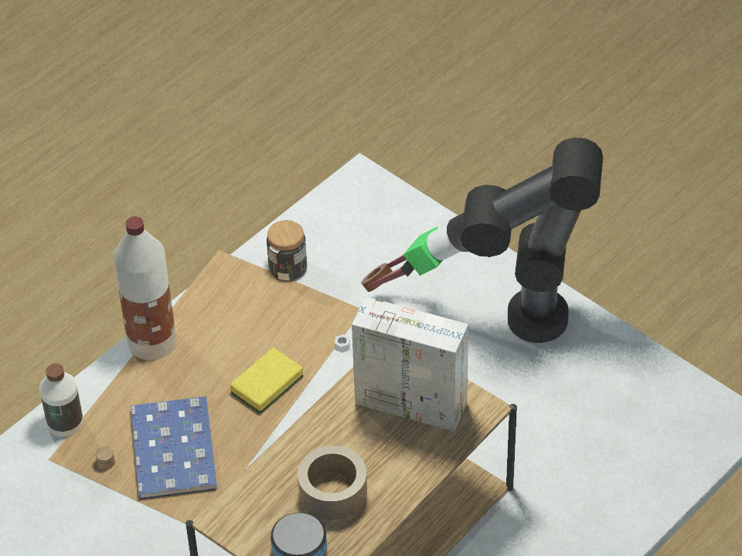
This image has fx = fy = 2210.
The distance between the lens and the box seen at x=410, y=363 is 344 cm.
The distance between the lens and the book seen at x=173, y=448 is 378 cm.
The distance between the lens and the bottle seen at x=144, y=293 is 379 cm.
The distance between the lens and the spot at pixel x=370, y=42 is 586 cm.
